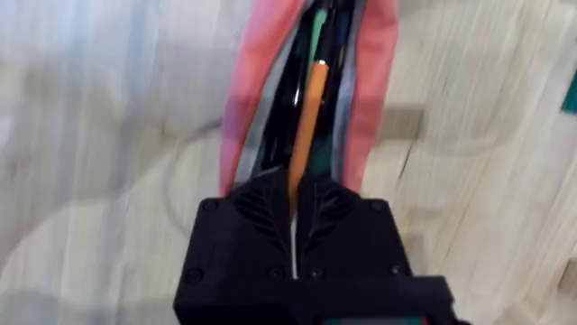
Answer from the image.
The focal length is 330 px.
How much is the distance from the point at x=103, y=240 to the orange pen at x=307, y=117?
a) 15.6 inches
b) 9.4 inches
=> b) 9.4 inches
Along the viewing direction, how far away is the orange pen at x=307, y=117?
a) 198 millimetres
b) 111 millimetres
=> a) 198 millimetres
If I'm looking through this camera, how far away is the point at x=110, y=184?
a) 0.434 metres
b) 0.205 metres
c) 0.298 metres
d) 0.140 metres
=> c) 0.298 metres
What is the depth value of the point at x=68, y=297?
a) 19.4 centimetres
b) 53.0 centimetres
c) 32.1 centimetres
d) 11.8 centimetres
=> c) 32.1 centimetres
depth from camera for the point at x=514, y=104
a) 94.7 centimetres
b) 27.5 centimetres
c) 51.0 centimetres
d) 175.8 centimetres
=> b) 27.5 centimetres
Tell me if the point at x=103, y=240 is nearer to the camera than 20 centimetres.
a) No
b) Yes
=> a) No
